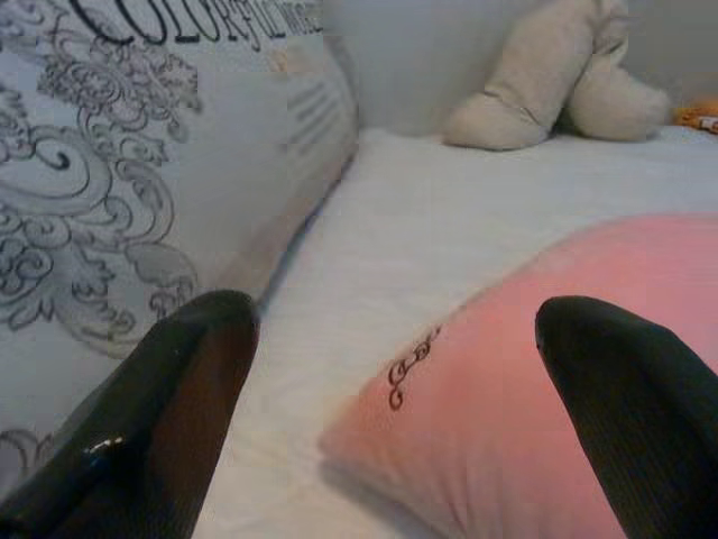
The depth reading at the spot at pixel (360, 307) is 511 millimetres.
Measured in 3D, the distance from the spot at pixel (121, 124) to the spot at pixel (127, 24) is 104 millimetres.
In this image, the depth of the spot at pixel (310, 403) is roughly 380 millimetres.
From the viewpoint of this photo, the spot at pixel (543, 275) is 295 millimetres away.
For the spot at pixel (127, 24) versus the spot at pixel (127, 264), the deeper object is the spot at pixel (127, 24).
